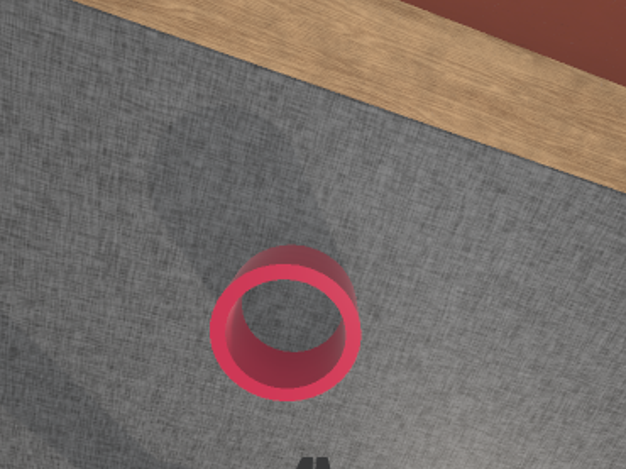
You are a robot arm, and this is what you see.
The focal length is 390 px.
Q1. Which sits closer to the camera, the spot at pixel (x=82, y=435) or the spot at pixel (x=562, y=193), in this frame?
A1. The spot at pixel (x=562, y=193).

Q2. How far is the spot at pixel (x=574, y=273) from where the picture was taken, in cm? Round it.
A2. About 28 cm.

Q3. Now determine: the spot at pixel (x=334, y=464) or the spot at pixel (x=337, y=124), which is farther from the camera?
A3. The spot at pixel (x=334, y=464).

